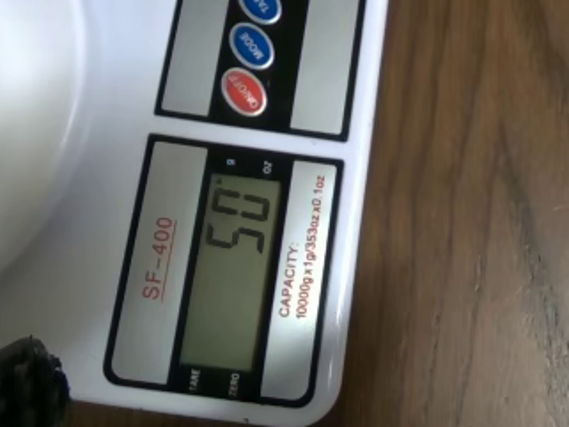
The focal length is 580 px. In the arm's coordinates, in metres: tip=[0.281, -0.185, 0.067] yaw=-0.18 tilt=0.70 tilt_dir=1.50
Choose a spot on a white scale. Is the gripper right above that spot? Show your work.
White scale: pixel (137, 236)
Going straight down, the gripper lands at: (355, 355)
Error right in the image ≈ -0.059 m
Error up in the image ≈ 0.031 m
Image right, in the arm's axes = (cos(yaw), sin(yaw)) = (cos(-0.18), sin(-0.18)) = (0.984, -0.179)
Image up, in the arm's axes = (-sin(yaw), cos(yaw)) = (0.179, 0.984)
Move = error right · image right + error up · image up = -0.059 · (0.984, -0.179) + 0.031 · (0.179, 0.984) = (-0.053, 0.041) m
New position = tip + move = (0.281, -0.185) + (-0.053, 0.041) = (0.228, -0.144) m
Length of the move = √((-0.053)² + 0.041²) = 0.067 m
Lined up (within 0.02 m)? 0.067 ≥ 0.02, so no
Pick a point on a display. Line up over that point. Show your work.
Display: pixel (238, 222)
Going straight down, the gripper lands at: (355, 355)
Error right in the image ≈ -0.032 m
Error up in the image ≈ 0.036 m
Image right, in the arm's axes = (cos(yaw), sin(yaw)) = (cos(-0.18), sin(-0.18)) = (0.984, -0.179)
Image up, in the arm's axes = (-sin(yaw), cos(yaw)) = (0.179, 0.984)
Move = error right · image right + error up · image up = -0.032 · (0.984, -0.179) + 0.036 · (0.179, 0.984) = (-0.025, 0.041) m
New position = tip + move = (0.281, -0.185) + (-0.025, 0.041) = (0.256, -0.144) m
Length of the move = √((-0.025)² + 0.041²) = 0.048 m
Lined up before moving (within 0.02 m)? 0.048 ≥ 0.02, so no
